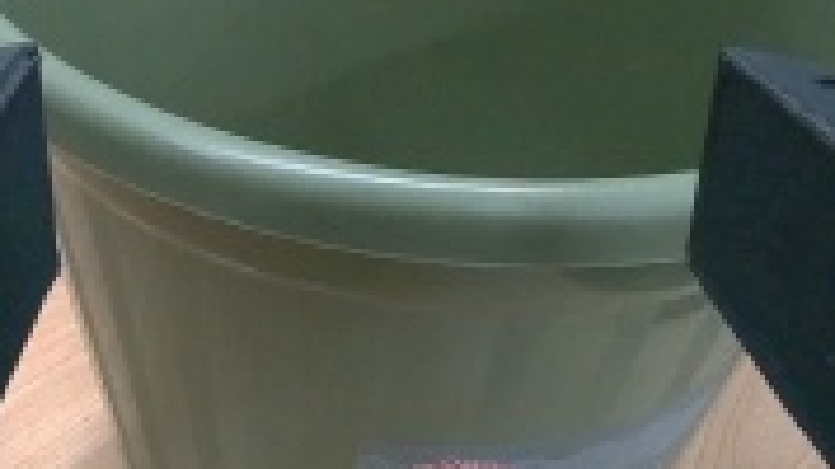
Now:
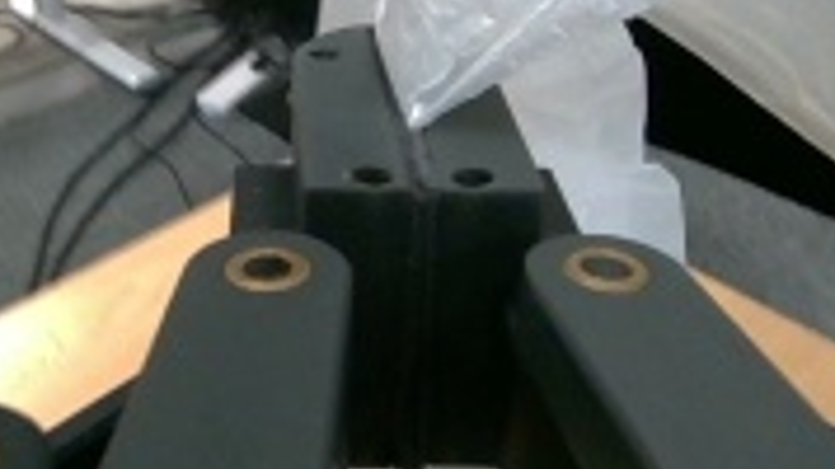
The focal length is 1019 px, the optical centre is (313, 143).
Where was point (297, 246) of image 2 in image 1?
on the gripper
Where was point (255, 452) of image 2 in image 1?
on the gripper
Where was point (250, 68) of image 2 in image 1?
out of view
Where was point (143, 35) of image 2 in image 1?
out of view
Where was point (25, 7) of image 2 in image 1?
out of view
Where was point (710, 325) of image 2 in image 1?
on the gripper
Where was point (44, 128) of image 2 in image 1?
out of view
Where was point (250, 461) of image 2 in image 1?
on the gripper
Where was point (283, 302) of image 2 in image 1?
on the gripper
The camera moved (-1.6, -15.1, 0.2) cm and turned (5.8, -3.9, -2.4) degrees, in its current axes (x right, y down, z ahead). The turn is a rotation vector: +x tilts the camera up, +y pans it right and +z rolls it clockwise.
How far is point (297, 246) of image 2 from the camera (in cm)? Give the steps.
Match in image 1: it moves with the camera, so can't triangulate
Estimated depth ≈ 8.1 cm
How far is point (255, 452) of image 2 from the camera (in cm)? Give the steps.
Match in image 1: it moves with the camera, so can't triangulate
Estimated depth ≈ 5.9 cm
